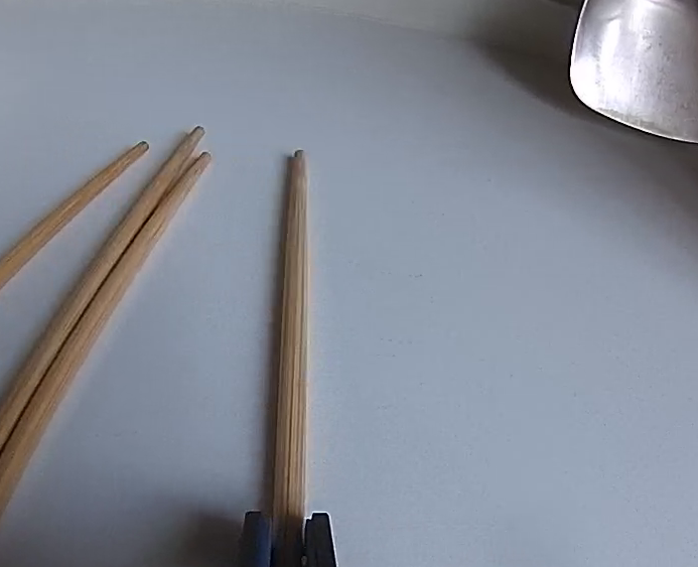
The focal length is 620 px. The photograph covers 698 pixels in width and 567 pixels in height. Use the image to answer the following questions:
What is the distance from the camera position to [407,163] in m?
0.241

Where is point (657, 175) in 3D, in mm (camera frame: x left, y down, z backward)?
(-151, -58, -276)

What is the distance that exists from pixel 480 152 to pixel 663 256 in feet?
0.284

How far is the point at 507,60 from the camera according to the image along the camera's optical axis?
34.9 cm

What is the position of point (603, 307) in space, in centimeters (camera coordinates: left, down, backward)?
(-8.5, 0.5, -19.6)

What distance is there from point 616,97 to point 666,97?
0.088 ft

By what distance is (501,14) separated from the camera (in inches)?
13.91

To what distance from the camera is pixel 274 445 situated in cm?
14.0

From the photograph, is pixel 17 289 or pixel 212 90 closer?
pixel 17 289

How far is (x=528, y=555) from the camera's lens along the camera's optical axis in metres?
0.127

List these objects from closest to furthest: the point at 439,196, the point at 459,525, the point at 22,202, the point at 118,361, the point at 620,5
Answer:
1. the point at 459,525
2. the point at 118,361
3. the point at 22,202
4. the point at 439,196
5. the point at 620,5

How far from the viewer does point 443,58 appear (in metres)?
0.333

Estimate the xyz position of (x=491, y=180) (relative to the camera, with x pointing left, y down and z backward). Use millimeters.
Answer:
(-56, -42, -241)

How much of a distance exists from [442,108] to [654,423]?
17.7 centimetres

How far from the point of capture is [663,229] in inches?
9.49

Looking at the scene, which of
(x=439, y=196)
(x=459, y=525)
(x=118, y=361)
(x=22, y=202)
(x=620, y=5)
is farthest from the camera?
(x=620, y=5)

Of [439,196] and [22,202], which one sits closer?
[22,202]

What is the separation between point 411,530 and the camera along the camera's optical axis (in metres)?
0.129

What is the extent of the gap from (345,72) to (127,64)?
0.358 ft

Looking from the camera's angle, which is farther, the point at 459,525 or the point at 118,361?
the point at 118,361

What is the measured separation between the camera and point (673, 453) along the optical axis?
0.155m

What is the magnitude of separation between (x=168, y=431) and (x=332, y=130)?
0.507ft
